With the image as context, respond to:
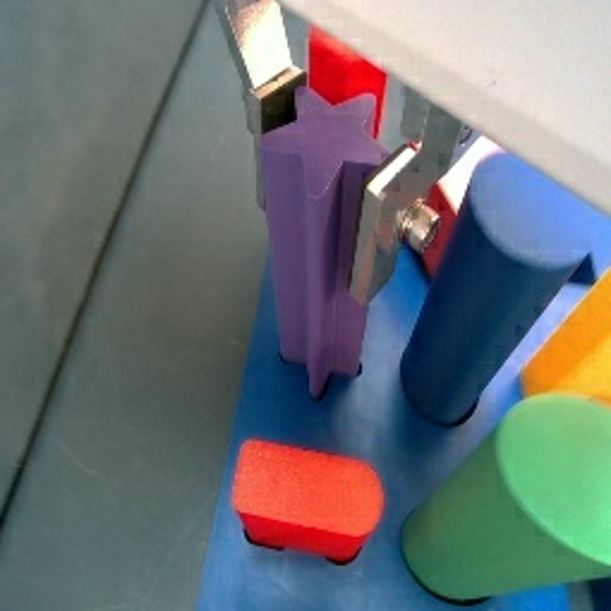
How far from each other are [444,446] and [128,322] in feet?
0.74

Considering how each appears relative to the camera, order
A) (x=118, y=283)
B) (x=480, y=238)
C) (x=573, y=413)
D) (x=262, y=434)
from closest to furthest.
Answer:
(x=573, y=413) < (x=480, y=238) < (x=262, y=434) < (x=118, y=283)

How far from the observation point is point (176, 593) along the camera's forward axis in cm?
20.6

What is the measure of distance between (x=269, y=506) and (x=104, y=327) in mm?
204

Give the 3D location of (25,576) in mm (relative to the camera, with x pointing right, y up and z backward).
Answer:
(-160, -116, -208)

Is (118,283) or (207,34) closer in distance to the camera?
(118,283)

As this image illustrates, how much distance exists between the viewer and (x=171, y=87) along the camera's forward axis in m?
0.40

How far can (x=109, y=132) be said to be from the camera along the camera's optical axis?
32.4 cm

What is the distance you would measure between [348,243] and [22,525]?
0.23 meters

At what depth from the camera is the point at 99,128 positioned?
318 millimetres

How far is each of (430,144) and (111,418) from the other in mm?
238

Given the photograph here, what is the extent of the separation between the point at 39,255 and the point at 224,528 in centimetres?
20.4

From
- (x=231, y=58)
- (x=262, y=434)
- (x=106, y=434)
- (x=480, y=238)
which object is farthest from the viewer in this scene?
(x=231, y=58)

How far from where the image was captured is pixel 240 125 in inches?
14.72

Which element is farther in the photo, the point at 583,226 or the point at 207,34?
the point at 207,34

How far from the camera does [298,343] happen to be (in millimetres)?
187

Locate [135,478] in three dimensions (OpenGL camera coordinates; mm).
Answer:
(-107, -82, -232)

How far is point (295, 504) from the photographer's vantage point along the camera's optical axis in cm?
13.2

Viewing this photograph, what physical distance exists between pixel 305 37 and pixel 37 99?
288 millimetres

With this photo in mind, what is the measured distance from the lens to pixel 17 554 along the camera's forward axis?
0.21 metres

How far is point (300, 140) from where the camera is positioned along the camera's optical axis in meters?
0.12

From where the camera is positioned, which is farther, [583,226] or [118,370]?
[118,370]

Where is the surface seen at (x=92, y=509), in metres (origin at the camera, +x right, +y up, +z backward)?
(-0.130, -0.093, -0.223)
